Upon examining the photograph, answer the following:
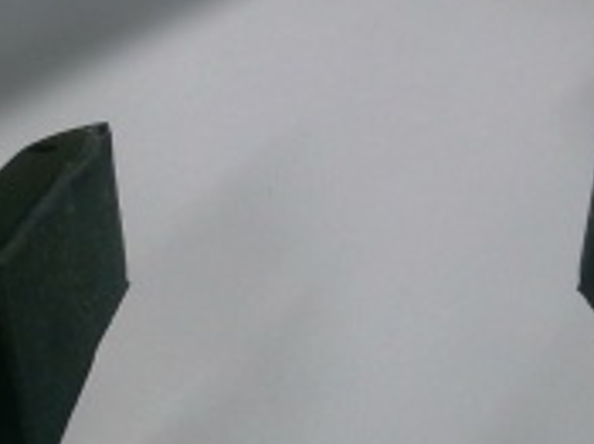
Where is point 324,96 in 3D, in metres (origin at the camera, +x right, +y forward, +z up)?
(0.008, 0.223, 0.038)

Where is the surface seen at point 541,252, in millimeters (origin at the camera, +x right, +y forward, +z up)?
(71, 213, -9)

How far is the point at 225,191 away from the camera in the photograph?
0.657ft

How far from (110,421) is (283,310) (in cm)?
4.9

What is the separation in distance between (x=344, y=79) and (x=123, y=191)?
0.078 meters

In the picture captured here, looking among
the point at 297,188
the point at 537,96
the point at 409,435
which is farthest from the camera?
the point at 537,96

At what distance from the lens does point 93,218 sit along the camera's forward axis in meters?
0.098

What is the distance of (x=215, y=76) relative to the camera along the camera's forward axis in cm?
21.8

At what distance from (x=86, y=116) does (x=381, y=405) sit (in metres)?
0.110

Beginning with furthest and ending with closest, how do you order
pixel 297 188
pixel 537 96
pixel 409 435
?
pixel 537 96 > pixel 297 188 > pixel 409 435

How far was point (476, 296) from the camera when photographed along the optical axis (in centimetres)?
20.2

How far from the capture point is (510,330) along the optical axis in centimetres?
19.9

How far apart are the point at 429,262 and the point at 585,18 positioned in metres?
0.128

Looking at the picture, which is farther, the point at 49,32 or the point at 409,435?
the point at 49,32

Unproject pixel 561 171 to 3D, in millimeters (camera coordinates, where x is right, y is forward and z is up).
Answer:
(83, 230, 16)

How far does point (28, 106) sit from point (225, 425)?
0.329 ft

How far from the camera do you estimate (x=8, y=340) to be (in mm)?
76

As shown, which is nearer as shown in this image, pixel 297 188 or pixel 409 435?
pixel 409 435

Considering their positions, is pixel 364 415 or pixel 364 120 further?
pixel 364 120

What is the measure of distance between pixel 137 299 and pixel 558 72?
0.163m

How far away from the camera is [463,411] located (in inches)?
7.28

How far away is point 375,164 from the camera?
215mm

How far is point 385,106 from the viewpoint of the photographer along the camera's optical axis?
22.7 cm
